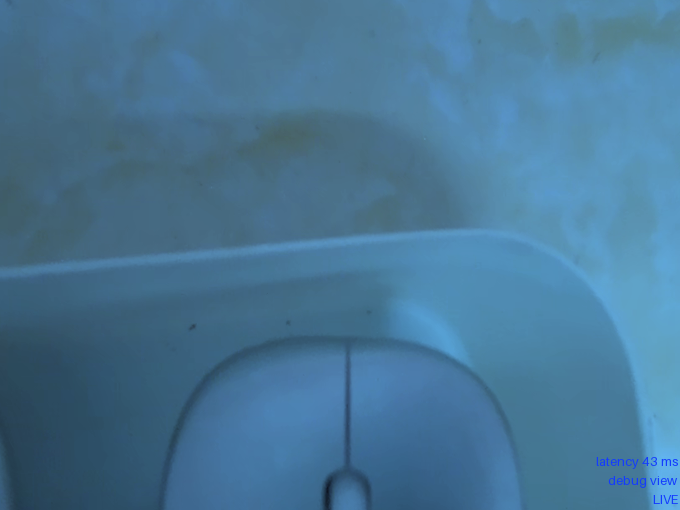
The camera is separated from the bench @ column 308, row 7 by 4.9in.
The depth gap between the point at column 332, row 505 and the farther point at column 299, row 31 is 1.7in.
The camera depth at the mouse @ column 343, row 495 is 3.1in.
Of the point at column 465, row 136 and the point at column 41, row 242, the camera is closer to the point at column 41, row 242.
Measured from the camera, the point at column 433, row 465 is 3.3in away.
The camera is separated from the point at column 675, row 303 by 5.8in.
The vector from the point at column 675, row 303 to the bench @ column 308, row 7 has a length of 4.6in.
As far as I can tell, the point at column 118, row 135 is 4.3in from the camera.
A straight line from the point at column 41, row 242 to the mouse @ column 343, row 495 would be 2.8in long.
